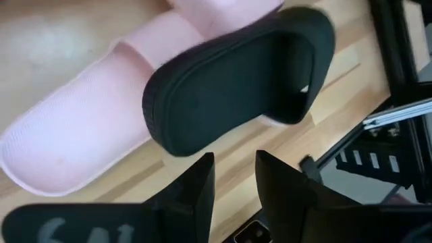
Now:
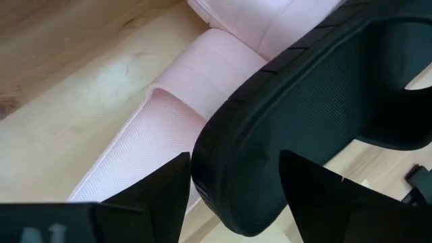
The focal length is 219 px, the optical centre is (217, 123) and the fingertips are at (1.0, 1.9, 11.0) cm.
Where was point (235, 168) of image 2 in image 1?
[174, 98]
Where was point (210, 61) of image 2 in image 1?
[167, 32]
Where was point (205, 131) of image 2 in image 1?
[152, 78]
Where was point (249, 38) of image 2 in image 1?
[199, 23]
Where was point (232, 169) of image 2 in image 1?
[172, 97]
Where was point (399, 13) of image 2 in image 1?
[292, 27]
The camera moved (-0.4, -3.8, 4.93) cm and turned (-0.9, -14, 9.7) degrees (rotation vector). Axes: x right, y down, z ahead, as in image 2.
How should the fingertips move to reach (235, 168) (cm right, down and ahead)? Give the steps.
Same point in image 1: (174, 98)
Lens distortion: small
With the camera's turn undone = (174, 98) rotated by (0.9, 14, -9.7) degrees = (224, 98)
Disparity in y = 98 - 168 = -70 px
Pixels from centre = 98 - 123 = -25 px
Depth = (focal length * move down - pixels from centre * move ahead) / disparity = (219 * (-3.8) - (-25) * 4.93) / (-70) = (-832.2 - (-123.25)) / (-70) = -708.95 / (-70) = 10.1 cm
Right of the camera = (x - centre x) * depth / focal length = (235 - 217) * 10.1 / 219 = 0.8 cm
Down from the camera = (y - centre y) * depth / focal length = (168 - 123) * 10.1 / 219 = 2.1 cm
From the fingertips = (right, down, depth) - fingertips = (0.8, 2.1, 10.1) - (1.0, 1.9, 11.0) = (-0.2, 0.2, -0.9) cm
Would the fingertips close on that exact spot? yes
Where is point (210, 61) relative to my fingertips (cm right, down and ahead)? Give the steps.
Same point in image 1: (167, 32)
Lens distortion: small, but the parallax is too slight for a reliable depth
Depth by eye ~ 15.7 cm
Right of the camera = (x - centre x) * depth / focal length = (210 - 217) * 15.7 / 219 = -0.5 cm
Down from the camera = (y - centre y) * depth / focal length = (61 - 123) * 15.7 / 219 = -4.4 cm
From the fingertips = (right, down, depth) - fingertips = (-0.5, -4.4, 15.7) - (1.0, 1.9, 11.0) = (-1.5, -6.3, 4.7) cm
Would the fingertips close on that exact spot? no
